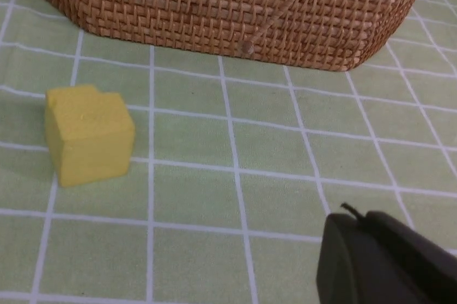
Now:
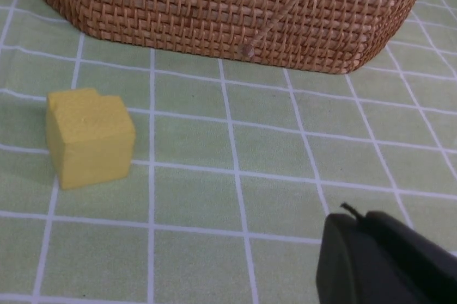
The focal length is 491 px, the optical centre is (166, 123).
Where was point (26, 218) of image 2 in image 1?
[25, 215]
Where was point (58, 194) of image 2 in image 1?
[57, 192]
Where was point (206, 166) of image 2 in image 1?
[206, 164]
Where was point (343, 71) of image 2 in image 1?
[343, 68]
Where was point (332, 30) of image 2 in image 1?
[332, 27]
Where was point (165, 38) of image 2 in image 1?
[165, 35]
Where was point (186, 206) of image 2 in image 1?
[185, 204]
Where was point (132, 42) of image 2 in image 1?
[132, 39]
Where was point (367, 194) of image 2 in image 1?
[367, 192]
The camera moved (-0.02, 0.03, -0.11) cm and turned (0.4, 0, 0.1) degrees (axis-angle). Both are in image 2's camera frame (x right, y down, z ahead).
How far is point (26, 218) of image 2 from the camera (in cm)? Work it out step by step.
Same point in image 1: (25, 215)
Lens distortion: small
Without the rotation = (25, 215) rotated by (-0.4, 0, -0.1) degrees = (25, 219)
Disparity in x = 25 - 26 = -1 px, too small to triangulate
Depth by eye ≈ 22.1 cm
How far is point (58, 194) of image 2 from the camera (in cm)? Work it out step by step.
Same point in image 1: (57, 192)
Lens distortion: small
Without the rotation = (57, 192) rotated by (-0.4, 0, -0.1) degrees = (57, 196)
Disparity in y = 196 - 194 = 2 px, too small to triangulate
Depth by eye ≈ 23.4 cm
